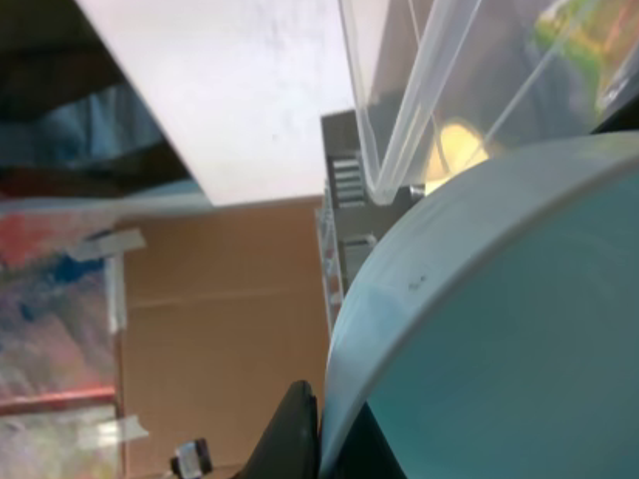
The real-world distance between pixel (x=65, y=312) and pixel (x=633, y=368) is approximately 127.3 centimeters.
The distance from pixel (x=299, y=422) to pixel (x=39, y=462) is 130.0 centimeters.
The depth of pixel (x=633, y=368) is 13.8 centimeters.
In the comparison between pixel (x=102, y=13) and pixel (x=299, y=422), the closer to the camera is pixel (x=299, y=422).
